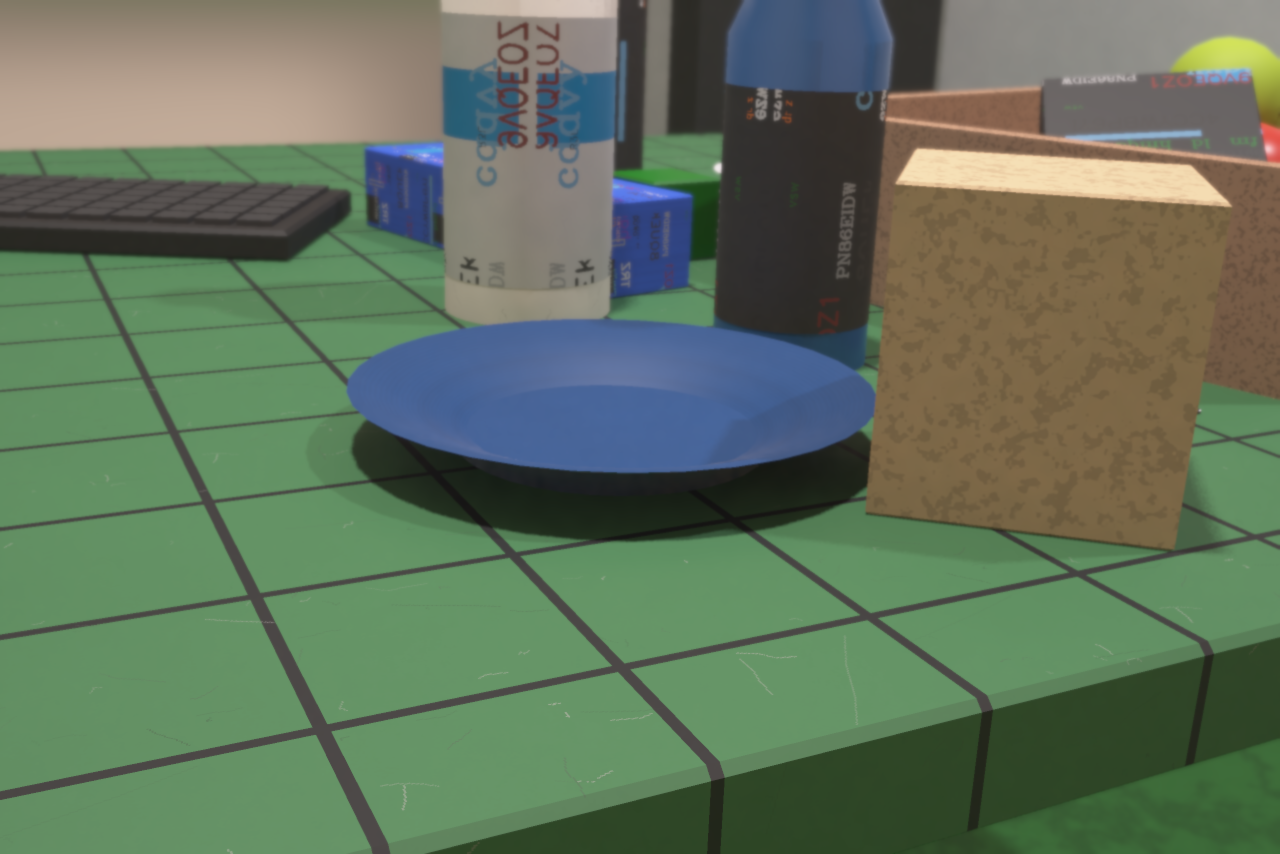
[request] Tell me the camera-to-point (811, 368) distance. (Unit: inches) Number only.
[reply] 16.3
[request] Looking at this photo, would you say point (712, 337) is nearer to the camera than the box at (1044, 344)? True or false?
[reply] false
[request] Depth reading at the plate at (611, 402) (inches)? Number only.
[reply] 16.2
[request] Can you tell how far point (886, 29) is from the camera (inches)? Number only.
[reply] 17.3
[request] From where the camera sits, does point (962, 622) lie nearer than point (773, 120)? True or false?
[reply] true
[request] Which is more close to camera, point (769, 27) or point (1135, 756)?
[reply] point (1135, 756)
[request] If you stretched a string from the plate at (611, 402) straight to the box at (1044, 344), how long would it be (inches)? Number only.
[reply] 5.5
